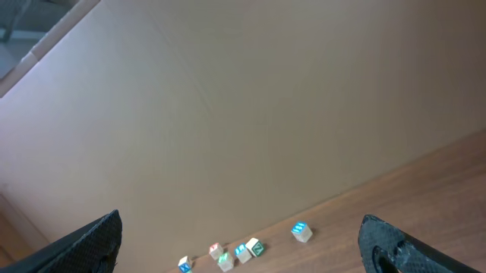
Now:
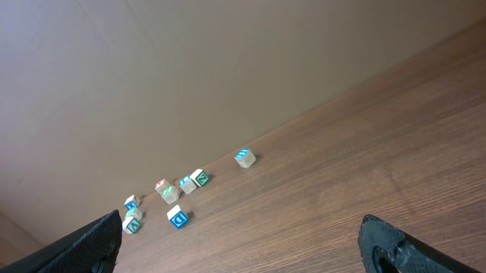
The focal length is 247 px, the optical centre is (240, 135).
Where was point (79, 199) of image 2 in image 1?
[136, 256]
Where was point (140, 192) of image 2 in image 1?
[192, 254]
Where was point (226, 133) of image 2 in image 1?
[280, 201]
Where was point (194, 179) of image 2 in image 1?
[250, 249]
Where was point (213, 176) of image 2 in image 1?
[268, 246]
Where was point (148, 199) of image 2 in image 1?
[200, 261]
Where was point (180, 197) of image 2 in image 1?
[235, 265]
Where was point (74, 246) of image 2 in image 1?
on the gripper
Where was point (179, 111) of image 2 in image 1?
[236, 180]
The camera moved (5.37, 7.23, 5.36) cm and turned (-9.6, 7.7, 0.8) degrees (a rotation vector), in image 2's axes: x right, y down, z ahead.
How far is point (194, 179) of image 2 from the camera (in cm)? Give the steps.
Match in image 1: (250, 249)
Lens distortion: small
Without the rotation = (250, 249) rotated by (9.6, -7.7, -0.8) degrees = (218, 202)
Shift in x = 218 − 194 = 24 px
Pixels from centre = 218 − 240 = -22 px
Depth = (focal length × move right − pixels from centre × move ahead) ÷ shift = (247 × 5.37 − (-22) × 5.36) ÷ 24 = (1326.39 − (-117.92)) ÷ 24 = 1444.31 ÷ 24 = 60.2 cm
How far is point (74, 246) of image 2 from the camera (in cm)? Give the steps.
Match in image 1: it moves with the camera, so can't triangulate
Estimated depth ≈ 6.8 cm
